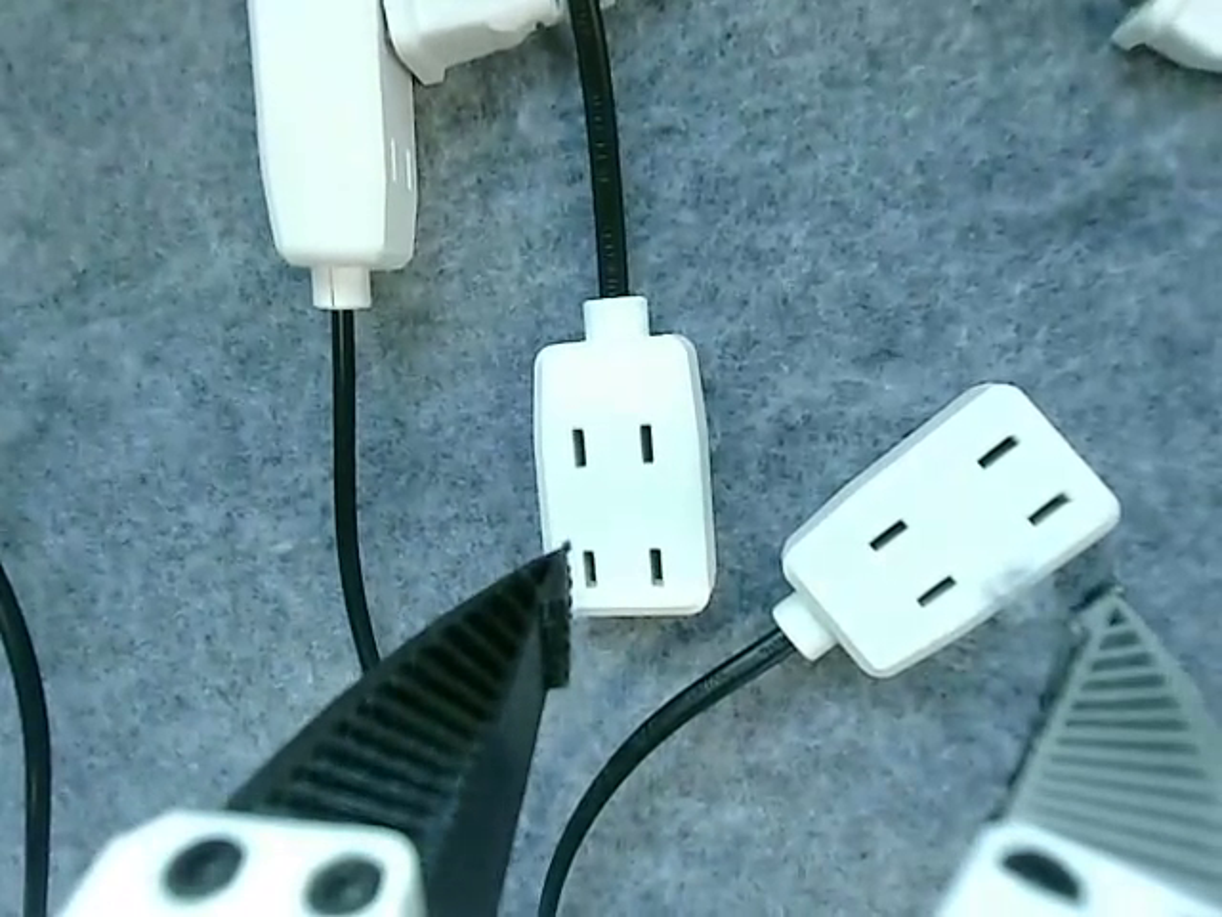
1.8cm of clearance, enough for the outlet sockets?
Nope
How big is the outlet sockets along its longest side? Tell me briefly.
Best guess, 6.1cm.
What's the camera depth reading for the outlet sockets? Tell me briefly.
Maybe 16.3cm.
